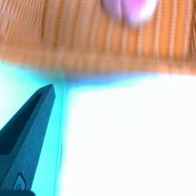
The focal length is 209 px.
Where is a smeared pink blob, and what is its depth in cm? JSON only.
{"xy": [131, 0], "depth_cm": 30.4}
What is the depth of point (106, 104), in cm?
32.2
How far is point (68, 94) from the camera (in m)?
0.32
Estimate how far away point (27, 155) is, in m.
0.08
